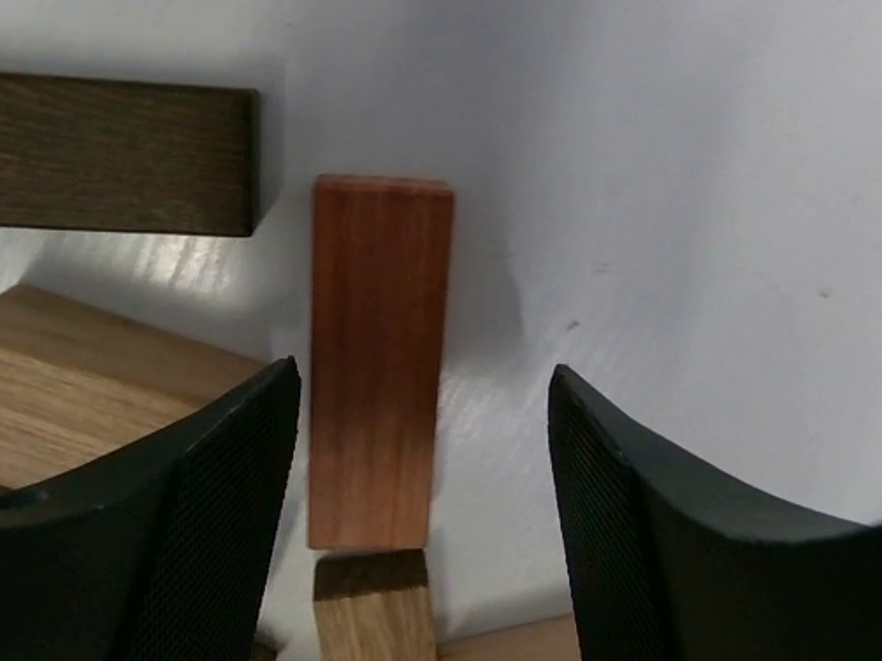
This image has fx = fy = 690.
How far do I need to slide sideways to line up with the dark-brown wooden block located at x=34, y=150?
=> 2.9 inches to the left
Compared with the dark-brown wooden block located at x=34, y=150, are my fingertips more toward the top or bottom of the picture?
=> bottom
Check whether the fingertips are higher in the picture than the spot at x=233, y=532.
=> yes
